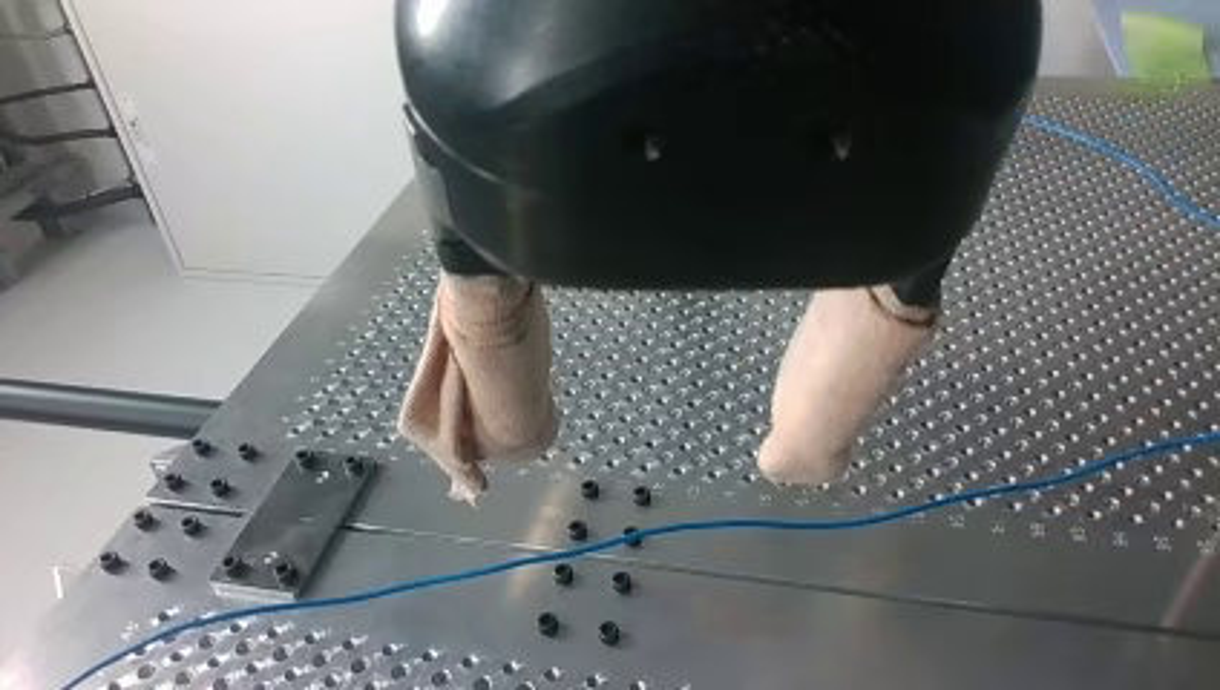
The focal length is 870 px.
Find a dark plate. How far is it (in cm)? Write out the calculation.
Position in the image: (294, 518)
Endpoints: (247, 599), (342, 456)
Apparent size = sqrt((342 - 247)^2 + (599 - 456)^2) = 172 px
True size: about 9.8 cm
Depth = focal length * true size / apparent size = 870 * 9.8 / 172 = 49.6 cm
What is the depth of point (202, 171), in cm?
178.7
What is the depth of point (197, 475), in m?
0.518
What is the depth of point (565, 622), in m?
0.425
